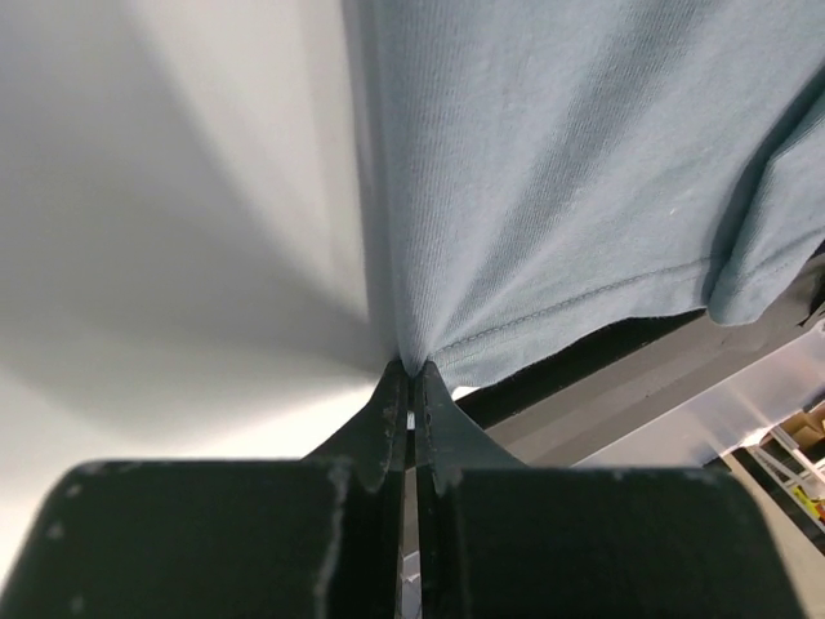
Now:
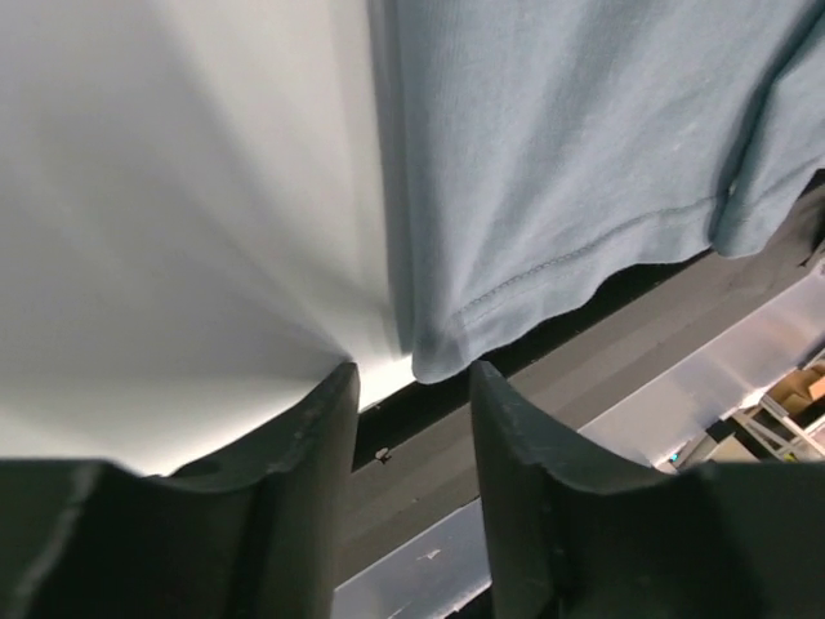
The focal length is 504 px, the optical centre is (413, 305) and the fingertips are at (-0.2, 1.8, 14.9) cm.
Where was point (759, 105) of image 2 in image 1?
[756, 179]
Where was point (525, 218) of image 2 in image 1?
[507, 278]
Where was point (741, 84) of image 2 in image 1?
[741, 154]
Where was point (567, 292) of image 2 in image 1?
[548, 341]
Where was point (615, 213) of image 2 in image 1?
[606, 272]
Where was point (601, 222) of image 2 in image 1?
[589, 279]
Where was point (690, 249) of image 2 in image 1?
[683, 305]
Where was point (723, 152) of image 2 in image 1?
[722, 216]
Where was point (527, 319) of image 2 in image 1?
[507, 366]
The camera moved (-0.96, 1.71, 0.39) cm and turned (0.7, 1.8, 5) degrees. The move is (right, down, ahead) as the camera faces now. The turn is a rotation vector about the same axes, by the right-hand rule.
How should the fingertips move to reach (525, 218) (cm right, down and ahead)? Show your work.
Match in image 1: (507, 278)
Lens distortion: small
Without the rotation = (507, 278) rotated by (-0.7, -1.8, -5) degrees = (488, 277)
Parallax in y = 277 - 218 = 59 px
Pixels from centre = 277 - 305 = -28 px
Depth = (focal length * move down - pixels from centre * move ahead) / parallax = (504 * 1.71 - (-28) * 0.39) / 59 = (861.84 - (-10.92)) / 59 = 872.76 / 59 = 14.8 cm
Right of the camera = (x - centre x) * depth / focal length = (525 - 413) * 14.8 / 504 = 3.3 cm
Down from the camera = (y - centre y) * depth / focal length = (218 - 305) * 14.8 / 504 = -2.6 cm
Offset = (right, down, depth) - fingertips = (3.3, -2.6, 14.8) - (-0.2, 1.8, 14.9) = (3.5, -4.4, -0.1) cm
Between the fingers? no
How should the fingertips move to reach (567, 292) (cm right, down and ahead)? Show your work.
Match in image 1: (548, 341)
Lens distortion: small
Without the rotation = (548, 341) rotated by (-0.7, -1.8, -5) degrees = (534, 336)
Parallax in y = 336 - 292 = 44 px
Pixels from centre = 336 - 305 = 31 px
Depth = (focal length * move down - pixels from centre * move ahead) / parallax = (504 * 1.71 - 31 * 0.39) / 44 = (861.84 - 12.09) / 44 = 849.75 / 44 = 19.3 cm
Right of the camera = (x - centre x) * depth / focal length = (567 - 413) * 19.3 / 504 = 5.9 cm
Down from the camera = (y - centre y) * depth / focal length = (292 - 305) * 19.3 / 504 = -0.5 cm
Offset = (right, down, depth) - fingertips = (5.9, -0.5, 19.3) - (-0.2, 1.8, 14.9) = (6.1, -2.3, 4.4) cm
Between the fingers? no
